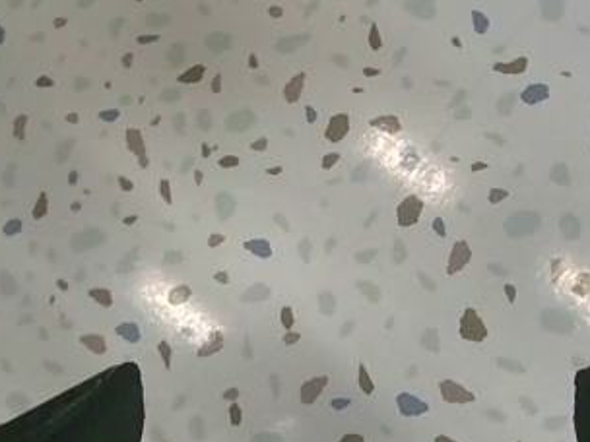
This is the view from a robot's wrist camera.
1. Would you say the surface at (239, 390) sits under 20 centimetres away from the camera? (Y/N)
N.
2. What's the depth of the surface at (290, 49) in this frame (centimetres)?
50.2
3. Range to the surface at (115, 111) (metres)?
0.539
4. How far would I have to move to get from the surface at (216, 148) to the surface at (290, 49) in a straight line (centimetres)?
7.9
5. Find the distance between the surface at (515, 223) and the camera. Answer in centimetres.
42.7
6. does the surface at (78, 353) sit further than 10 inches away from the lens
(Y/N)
Y.
